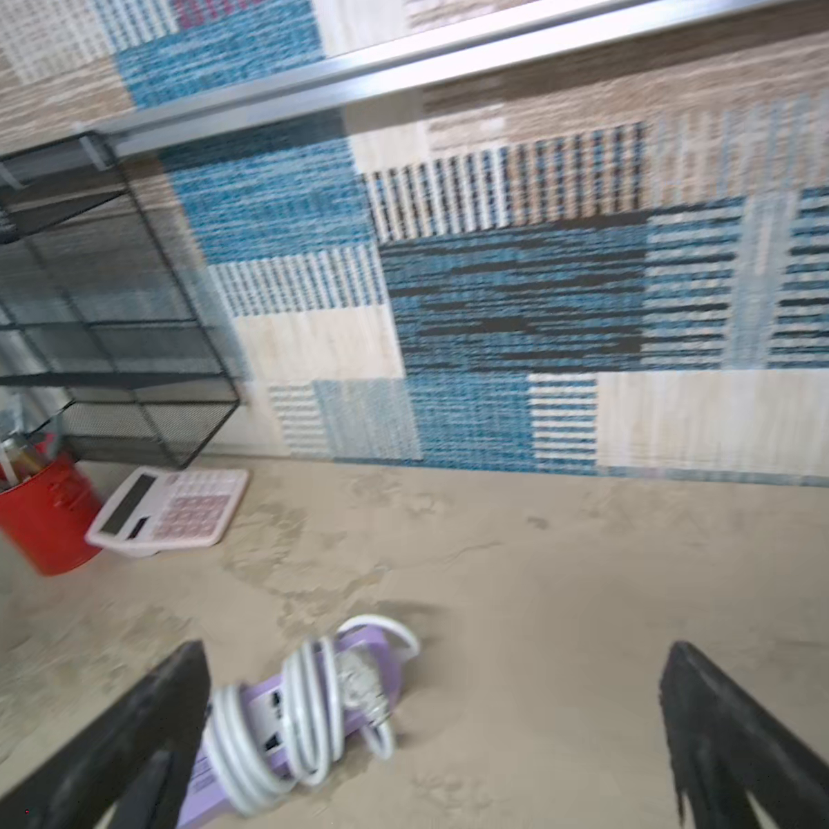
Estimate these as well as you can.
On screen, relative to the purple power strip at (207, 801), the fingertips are higher.
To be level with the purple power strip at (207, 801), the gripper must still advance 3.8 in.
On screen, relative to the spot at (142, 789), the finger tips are higher.
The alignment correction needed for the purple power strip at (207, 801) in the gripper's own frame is 5.8 in to the left and 9.9 in down.
